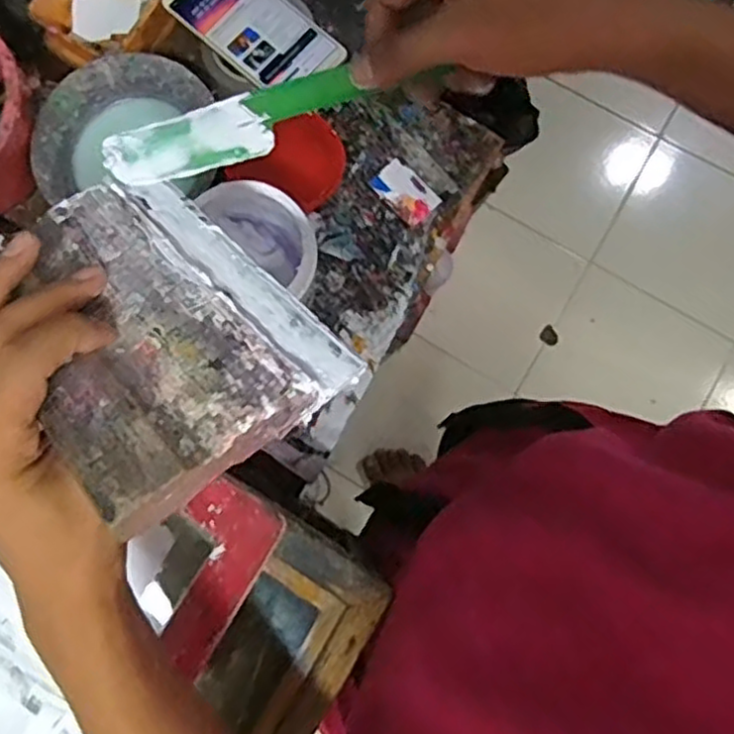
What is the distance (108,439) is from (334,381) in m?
0.090

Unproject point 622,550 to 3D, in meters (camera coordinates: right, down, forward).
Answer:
(0.090, 0.064, 0.281)

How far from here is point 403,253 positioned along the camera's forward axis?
0.621 metres

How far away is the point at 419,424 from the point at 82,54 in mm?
941

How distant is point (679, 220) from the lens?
148.8 cm

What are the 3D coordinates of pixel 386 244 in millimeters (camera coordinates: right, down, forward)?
(16, -108, 621)

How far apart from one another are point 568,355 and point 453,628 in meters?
1.136

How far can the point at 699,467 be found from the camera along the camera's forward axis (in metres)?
0.284

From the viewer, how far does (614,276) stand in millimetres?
1444

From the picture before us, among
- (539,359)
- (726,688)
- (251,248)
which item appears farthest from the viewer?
(539,359)

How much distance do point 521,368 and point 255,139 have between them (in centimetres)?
110.9

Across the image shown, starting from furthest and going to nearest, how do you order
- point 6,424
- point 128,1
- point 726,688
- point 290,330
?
1. point 128,1
2. point 290,330
3. point 6,424
4. point 726,688

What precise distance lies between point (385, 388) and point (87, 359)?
110.2 centimetres

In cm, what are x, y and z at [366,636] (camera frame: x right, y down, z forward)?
(-0.3, 15.9, 45.4)

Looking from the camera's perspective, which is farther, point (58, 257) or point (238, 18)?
point (238, 18)

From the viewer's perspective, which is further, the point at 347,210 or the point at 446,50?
the point at 347,210

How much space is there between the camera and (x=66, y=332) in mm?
267

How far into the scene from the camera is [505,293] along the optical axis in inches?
55.98

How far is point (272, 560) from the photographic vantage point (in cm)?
46.0

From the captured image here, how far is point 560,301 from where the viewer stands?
143.2cm

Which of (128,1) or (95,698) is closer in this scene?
(95,698)

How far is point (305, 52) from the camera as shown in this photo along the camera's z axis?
1.883ft

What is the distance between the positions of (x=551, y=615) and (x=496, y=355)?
113.7cm
